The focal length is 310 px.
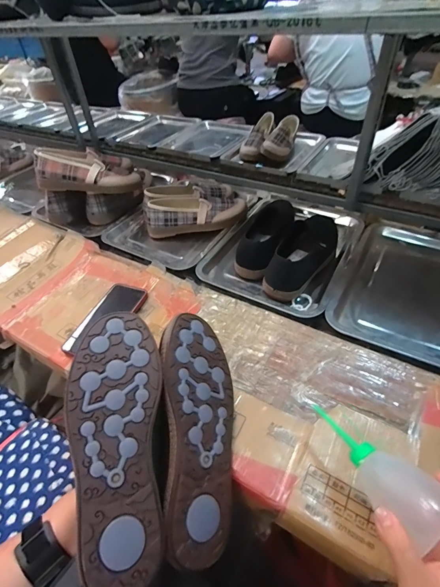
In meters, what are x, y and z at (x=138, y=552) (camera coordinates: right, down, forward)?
(-0.077, 0.243, 0.291)

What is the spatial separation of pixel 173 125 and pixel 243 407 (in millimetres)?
1437

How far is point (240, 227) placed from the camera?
0.758 metres

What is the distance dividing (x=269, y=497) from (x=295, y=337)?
0.241 metres

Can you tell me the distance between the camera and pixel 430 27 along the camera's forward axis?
0.376 meters

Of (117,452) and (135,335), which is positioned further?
(135,335)

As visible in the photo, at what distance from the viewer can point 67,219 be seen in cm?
83.4

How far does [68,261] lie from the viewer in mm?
722

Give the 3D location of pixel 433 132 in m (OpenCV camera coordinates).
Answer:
(0.535, -0.404, 0.777)

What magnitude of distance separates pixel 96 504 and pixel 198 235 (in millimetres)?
573

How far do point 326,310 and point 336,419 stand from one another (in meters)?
0.193

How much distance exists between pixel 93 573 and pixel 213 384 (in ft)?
0.690

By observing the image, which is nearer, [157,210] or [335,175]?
[157,210]

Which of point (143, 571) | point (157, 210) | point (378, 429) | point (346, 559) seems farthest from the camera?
point (157, 210)

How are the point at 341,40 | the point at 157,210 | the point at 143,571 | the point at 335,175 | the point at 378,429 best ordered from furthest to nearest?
the point at 341,40, the point at 335,175, the point at 157,210, the point at 378,429, the point at 143,571

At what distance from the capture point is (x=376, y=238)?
0.722 meters

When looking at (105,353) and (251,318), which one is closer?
(105,353)

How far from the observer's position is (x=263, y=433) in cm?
41.5

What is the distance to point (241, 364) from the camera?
1.615ft

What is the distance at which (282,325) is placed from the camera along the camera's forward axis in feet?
1.779

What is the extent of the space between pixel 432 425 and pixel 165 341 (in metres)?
0.370

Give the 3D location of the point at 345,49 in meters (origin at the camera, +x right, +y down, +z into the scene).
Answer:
(0.553, -1.076, 1.370)

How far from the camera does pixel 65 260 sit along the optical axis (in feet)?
2.381
